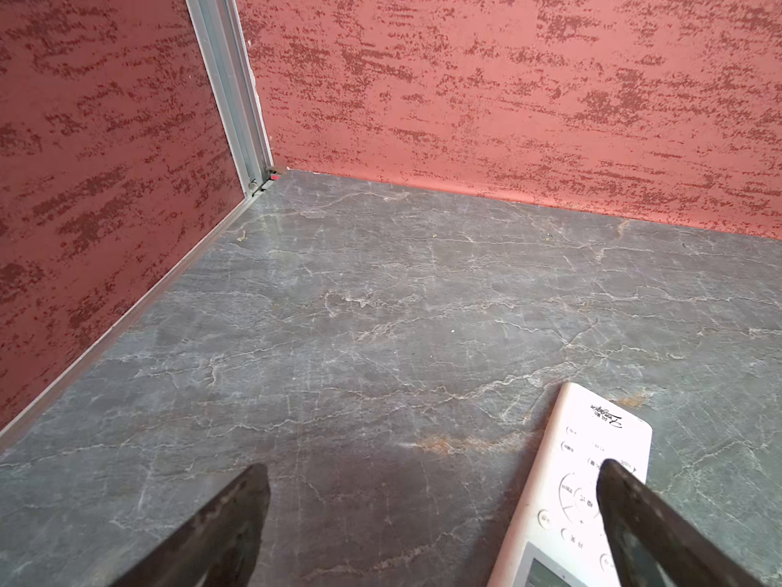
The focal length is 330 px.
Operator: sideways move needed to align with the white remote control (centimeters)? Reply in plain English.
Robot: That's 5.8 centimetres to the right.
Operator: How far ahead of the fingertips, in the direction they point, is the white remote control (centimeters)? Reply in plain English.
Robot: 2.4 centimetres forward.
Operator: If I want the jaws centered on the white remote control vertically in the wrist view, how far up or down do I go (centimeters)? Reply in plain English.
Robot: Jog 7.9 centimetres down.
